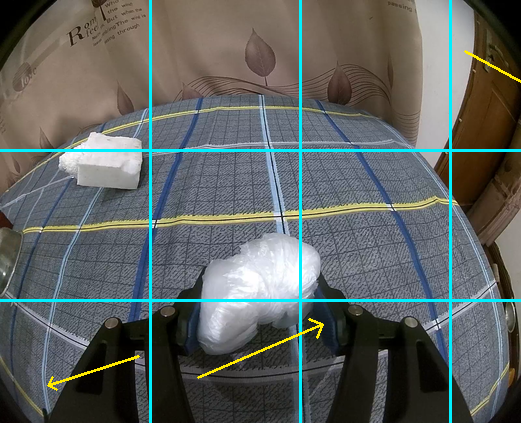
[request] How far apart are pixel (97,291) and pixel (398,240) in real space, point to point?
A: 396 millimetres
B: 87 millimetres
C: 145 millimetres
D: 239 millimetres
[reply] D
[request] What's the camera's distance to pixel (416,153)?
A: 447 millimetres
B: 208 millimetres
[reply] B
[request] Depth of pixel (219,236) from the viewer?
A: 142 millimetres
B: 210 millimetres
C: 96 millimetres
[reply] A
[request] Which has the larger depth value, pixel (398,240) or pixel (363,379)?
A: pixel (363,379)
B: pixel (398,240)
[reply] B
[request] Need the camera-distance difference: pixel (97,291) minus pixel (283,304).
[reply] 21 millimetres
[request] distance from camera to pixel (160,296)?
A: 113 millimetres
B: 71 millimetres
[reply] A
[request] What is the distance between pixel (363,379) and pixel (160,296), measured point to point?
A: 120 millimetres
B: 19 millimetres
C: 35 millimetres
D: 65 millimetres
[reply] A
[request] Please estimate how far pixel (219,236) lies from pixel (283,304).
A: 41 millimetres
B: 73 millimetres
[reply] B
